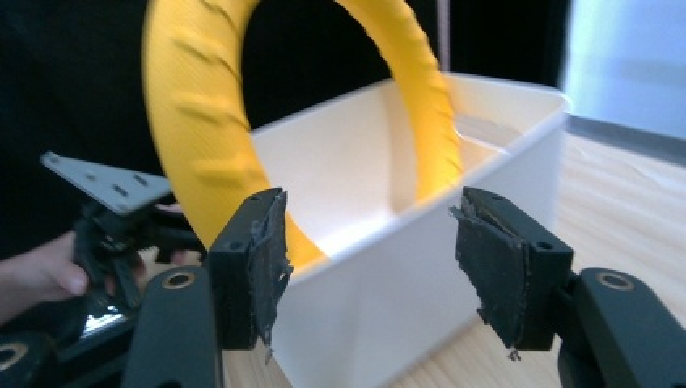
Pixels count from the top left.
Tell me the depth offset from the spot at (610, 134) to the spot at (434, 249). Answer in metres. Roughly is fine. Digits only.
-1.28
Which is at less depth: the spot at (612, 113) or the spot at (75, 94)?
spot at (75, 94)
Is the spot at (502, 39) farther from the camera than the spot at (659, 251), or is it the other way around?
spot at (502, 39)
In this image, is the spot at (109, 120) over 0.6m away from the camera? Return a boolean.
True
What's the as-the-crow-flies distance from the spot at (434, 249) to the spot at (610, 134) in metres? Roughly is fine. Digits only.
1.71
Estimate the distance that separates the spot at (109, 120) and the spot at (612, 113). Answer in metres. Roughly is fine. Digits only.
1.92
